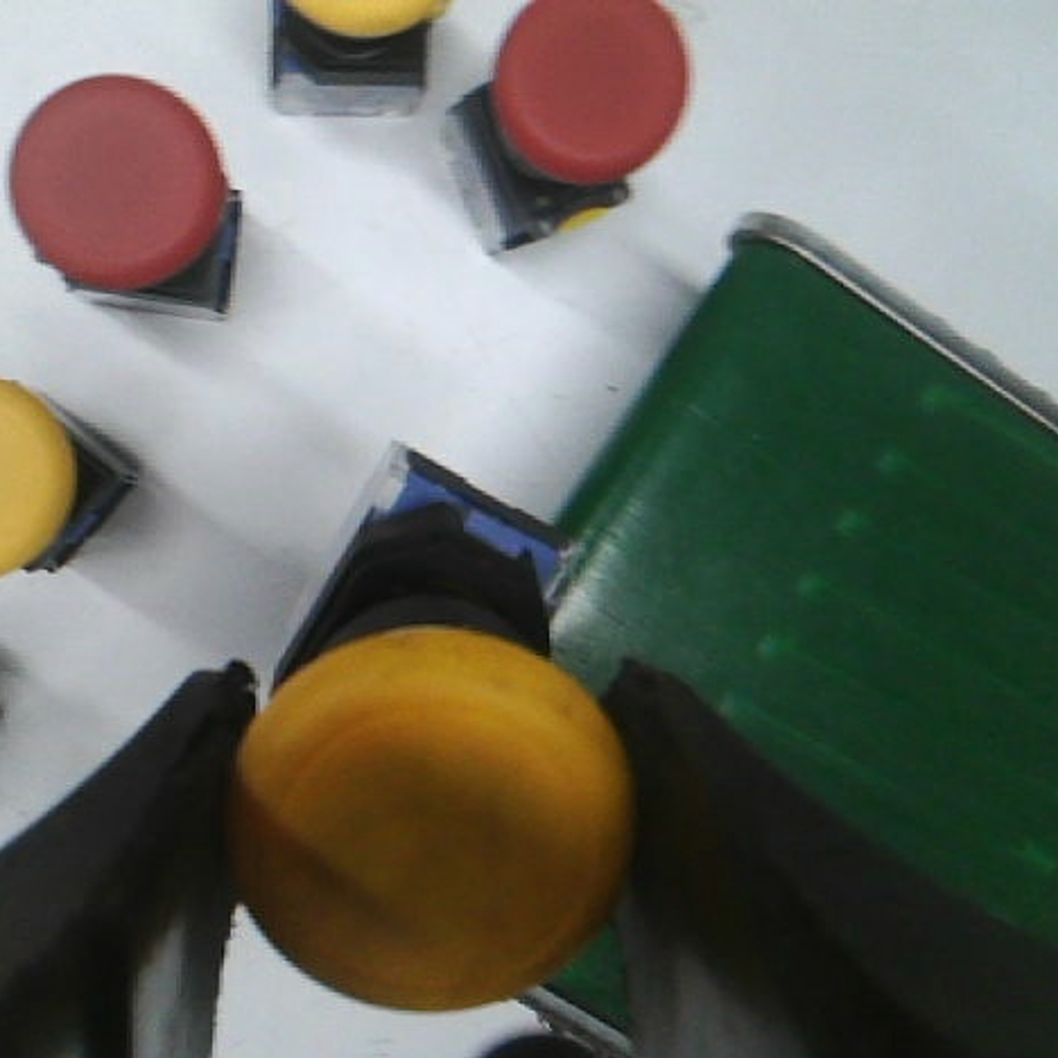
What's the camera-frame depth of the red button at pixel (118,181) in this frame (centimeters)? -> 20.0 cm
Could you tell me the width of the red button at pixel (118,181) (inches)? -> 1.5 in
